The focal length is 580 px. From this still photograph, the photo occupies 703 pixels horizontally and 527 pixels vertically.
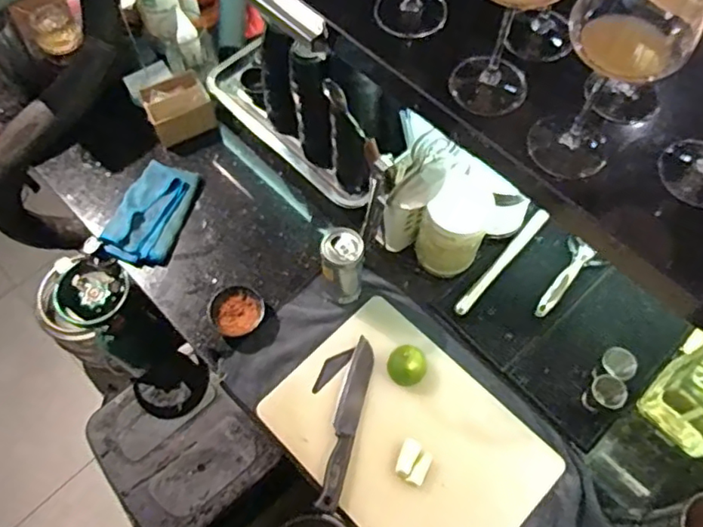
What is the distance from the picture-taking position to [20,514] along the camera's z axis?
1334mm

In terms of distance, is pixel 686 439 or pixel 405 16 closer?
pixel 405 16

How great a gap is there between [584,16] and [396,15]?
27.2cm

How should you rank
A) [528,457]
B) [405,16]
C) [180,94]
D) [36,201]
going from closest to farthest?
[405,16] < [528,457] < [180,94] < [36,201]

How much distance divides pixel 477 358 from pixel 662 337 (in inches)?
10.49

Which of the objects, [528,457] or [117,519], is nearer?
[528,457]

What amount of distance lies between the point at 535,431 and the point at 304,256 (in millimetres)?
408

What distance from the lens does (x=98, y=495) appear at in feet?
4.506

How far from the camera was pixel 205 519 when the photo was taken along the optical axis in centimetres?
101.9

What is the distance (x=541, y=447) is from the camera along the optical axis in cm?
75.6

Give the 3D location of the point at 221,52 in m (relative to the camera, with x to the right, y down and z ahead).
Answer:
(-0.227, -0.368, 1.010)

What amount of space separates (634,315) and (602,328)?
0.186 ft

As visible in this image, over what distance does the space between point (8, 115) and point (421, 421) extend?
84.0 cm

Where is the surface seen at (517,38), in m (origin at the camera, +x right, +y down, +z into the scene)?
(0.189, -0.256, 0.663)

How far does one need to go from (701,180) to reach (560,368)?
0.325 meters

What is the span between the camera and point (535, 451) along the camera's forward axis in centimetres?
75.1

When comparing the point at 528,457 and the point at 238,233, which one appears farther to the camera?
the point at 238,233

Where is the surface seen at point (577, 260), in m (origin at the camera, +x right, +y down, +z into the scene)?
(0.328, -0.005, 0.847)

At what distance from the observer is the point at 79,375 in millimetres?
1475

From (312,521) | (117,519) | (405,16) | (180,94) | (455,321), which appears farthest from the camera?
(117,519)

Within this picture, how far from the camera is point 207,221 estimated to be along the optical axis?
2.980ft

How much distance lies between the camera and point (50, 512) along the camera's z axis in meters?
1.347

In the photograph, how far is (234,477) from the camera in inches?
41.10
